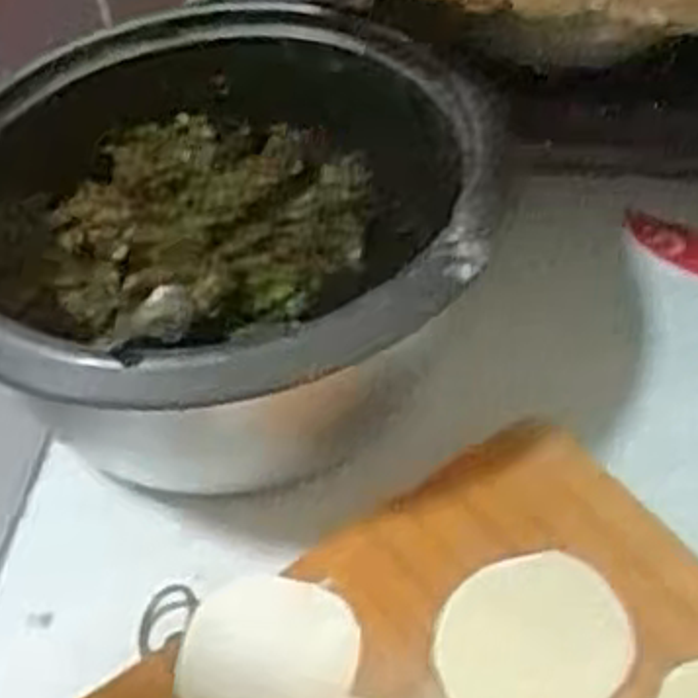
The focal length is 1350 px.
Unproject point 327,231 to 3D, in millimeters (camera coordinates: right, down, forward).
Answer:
(-10, -56, 637)

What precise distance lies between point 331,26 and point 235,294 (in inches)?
5.42

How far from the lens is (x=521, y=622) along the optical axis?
0.509 metres

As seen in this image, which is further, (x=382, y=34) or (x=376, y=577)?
(x=382, y=34)

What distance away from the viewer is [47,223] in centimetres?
64.2

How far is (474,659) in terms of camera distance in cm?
50.5

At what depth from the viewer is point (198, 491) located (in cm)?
59.1

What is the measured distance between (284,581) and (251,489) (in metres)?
0.065

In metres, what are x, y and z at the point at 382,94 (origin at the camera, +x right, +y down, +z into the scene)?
(0.016, -0.121, 0.633)

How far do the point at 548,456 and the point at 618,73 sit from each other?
200mm

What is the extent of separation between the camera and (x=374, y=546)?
1.776 feet

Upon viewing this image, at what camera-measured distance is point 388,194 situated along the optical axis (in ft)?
2.119

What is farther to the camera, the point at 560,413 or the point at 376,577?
the point at 560,413

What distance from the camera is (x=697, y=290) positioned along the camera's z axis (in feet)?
2.115

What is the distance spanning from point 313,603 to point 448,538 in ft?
0.192

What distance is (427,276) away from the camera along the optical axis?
1.660ft

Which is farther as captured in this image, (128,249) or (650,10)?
(128,249)

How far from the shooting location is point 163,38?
0.657 m

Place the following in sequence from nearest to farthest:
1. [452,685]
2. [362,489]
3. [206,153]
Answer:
[452,685]
[362,489]
[206,153]

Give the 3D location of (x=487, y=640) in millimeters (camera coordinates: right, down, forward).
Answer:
(51, 106, 507)

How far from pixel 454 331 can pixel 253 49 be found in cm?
18.0

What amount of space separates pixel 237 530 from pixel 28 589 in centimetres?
8.8

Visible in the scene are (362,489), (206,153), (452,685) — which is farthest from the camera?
(206,153)
